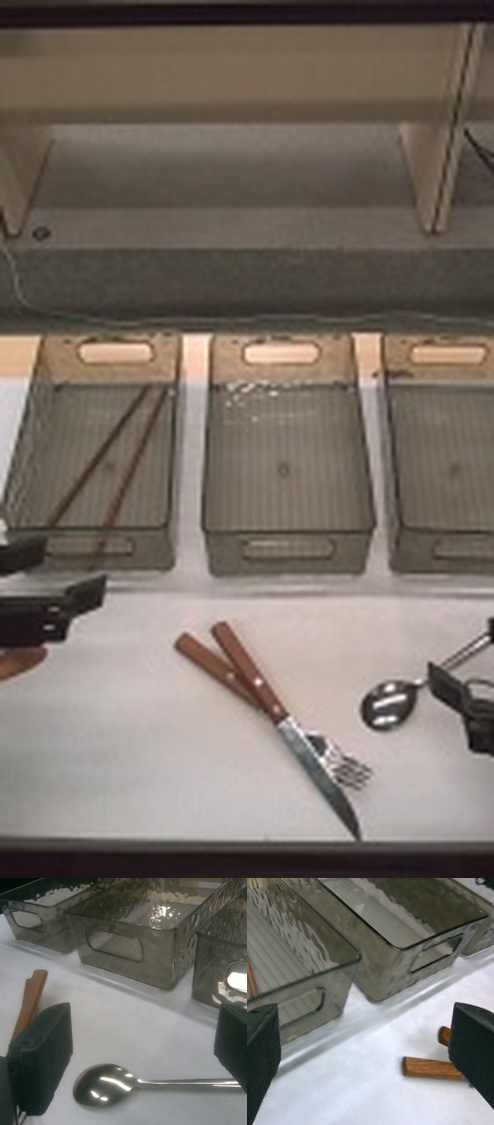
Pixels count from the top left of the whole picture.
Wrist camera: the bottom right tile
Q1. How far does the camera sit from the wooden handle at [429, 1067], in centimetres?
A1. Somewhere near 22.2cm.

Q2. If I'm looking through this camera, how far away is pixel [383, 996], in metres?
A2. Pixel [383, 996] sits about 0.260m away.

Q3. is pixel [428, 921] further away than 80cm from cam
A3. No.

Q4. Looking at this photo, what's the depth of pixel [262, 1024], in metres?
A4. I'd estimate 0.078m.

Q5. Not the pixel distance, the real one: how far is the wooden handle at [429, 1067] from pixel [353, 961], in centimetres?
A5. Somewhere around 11.5cm.

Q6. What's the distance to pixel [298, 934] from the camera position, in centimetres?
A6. Around 25.5cm.

